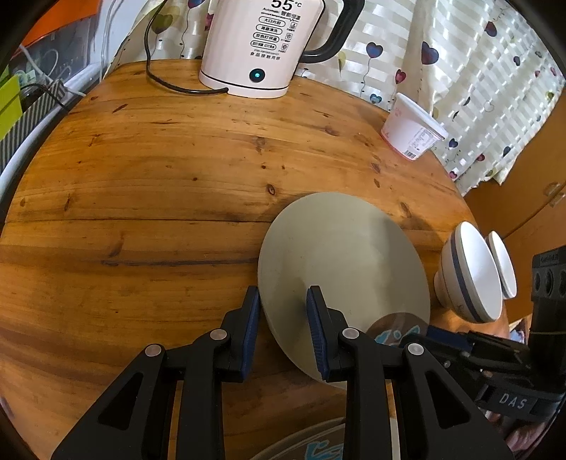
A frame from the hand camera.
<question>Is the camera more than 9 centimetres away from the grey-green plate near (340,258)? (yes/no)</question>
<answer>yes</answer>
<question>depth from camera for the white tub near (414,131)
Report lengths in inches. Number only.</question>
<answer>10.9</answer>
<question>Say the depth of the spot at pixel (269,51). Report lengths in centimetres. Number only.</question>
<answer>19.6</answer>
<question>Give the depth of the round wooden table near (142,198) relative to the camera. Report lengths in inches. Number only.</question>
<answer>5.3</answer>
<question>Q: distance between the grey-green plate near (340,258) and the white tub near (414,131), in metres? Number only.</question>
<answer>0.284</answer>
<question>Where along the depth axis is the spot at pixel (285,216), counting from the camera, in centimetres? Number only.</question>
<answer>15.0</answer>
